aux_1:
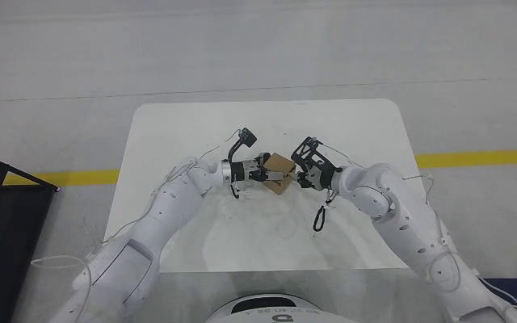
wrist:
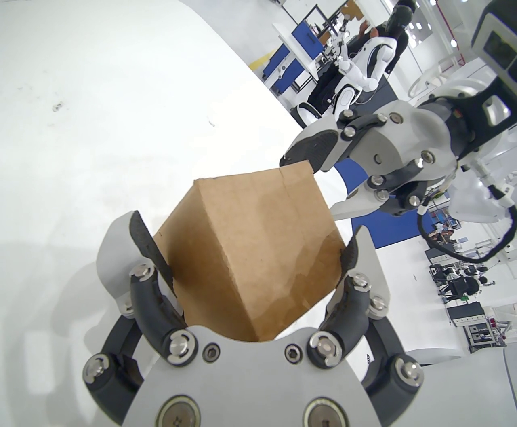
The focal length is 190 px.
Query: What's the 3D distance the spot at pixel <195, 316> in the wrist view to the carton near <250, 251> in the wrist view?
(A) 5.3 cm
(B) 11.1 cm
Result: (A)
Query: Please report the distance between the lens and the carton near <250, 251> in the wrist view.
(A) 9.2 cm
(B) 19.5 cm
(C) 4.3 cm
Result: (A)
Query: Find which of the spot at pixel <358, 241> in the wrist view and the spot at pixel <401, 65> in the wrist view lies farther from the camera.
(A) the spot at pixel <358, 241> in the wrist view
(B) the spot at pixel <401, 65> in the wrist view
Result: (B)
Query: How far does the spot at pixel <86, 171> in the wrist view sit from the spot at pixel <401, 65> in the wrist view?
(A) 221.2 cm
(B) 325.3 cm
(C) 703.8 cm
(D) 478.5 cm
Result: (C)
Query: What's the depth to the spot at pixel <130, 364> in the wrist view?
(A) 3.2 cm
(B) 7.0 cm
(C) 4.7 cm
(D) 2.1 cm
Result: (B)
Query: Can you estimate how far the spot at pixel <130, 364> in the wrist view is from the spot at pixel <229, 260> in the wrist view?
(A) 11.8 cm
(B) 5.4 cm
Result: (B)
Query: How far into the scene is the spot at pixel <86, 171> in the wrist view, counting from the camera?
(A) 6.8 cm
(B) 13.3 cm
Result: (B)
